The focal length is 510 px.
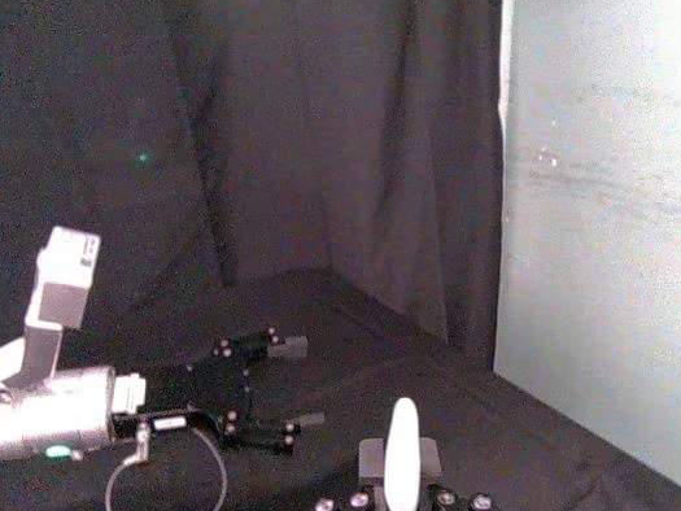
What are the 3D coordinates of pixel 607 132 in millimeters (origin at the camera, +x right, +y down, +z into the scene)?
(371, -170, 694)

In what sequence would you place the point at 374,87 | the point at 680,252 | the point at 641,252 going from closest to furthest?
the point at 680,252, the point at 641,252, the point at 374,87

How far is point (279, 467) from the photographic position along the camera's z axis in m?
0.469

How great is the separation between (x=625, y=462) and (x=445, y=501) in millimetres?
396

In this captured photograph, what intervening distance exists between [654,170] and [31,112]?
81.3cm

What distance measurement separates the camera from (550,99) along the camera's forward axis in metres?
0.760

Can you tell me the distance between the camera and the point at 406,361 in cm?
61.2

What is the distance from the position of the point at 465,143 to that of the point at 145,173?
1.625 feet

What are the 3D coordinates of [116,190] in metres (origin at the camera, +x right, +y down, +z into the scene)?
(-0.317, -0.093, 0.737)

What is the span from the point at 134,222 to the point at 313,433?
1.427 feet

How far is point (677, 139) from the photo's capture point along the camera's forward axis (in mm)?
619

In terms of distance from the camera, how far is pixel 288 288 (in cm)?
82.7

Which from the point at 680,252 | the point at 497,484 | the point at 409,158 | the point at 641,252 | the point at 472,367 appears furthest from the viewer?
the point at 409,158

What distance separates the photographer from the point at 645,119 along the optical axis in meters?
0.647

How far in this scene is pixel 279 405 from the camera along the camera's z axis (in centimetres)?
55.6

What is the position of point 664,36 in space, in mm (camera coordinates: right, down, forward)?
(394, -266, 604)

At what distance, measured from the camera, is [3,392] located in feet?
1.095

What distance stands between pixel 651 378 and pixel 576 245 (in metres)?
0.221

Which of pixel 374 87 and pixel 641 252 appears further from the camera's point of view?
pixel 374 87

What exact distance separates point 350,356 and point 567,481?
28.6cm

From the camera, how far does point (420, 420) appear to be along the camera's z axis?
0.511 m

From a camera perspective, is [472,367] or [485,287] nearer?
[472,367]

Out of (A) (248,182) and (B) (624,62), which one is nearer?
(B) (624,62)
